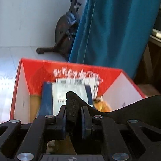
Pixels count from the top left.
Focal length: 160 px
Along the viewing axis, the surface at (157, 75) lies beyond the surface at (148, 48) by 0.181 m.
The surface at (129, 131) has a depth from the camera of 0.088 m.
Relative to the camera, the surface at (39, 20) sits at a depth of 1.911 m.
